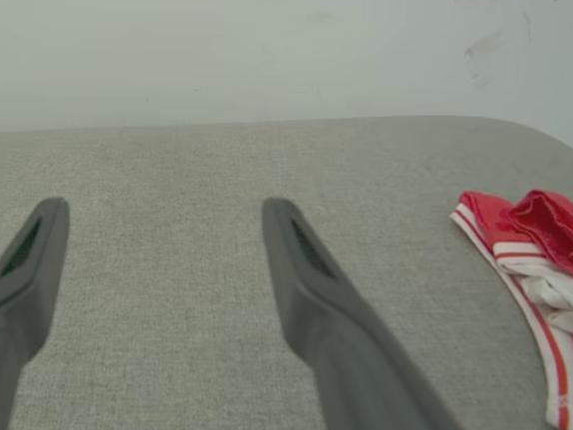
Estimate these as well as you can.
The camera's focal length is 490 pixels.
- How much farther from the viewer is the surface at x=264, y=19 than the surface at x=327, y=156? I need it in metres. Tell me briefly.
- About 0.19 m.
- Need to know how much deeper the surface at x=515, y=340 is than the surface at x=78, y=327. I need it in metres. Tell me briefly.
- The surface at x=515, y=340 sits 0.04 m further back.
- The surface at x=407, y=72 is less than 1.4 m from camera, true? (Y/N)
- Y
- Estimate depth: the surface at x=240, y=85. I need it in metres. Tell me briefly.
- Roughly 0.67 m from the viewpoint.
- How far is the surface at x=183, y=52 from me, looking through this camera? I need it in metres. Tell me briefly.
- Looks like 0.63 m.
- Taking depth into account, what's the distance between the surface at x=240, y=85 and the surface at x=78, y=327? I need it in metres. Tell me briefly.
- 0.49 m or so.
